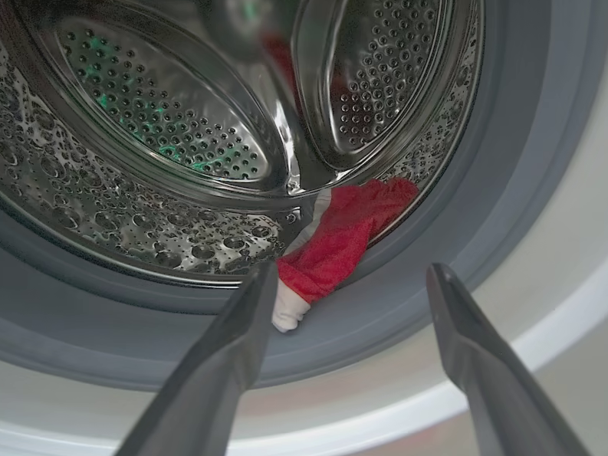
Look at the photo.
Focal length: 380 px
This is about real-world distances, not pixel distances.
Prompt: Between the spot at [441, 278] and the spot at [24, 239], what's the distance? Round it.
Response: 0.25 m

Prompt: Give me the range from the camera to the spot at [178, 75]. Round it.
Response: 0.46 m

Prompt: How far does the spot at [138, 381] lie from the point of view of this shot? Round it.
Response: 0.23 m

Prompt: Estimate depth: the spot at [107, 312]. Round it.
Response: 0.24 m

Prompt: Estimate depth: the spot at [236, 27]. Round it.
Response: 0.43 m

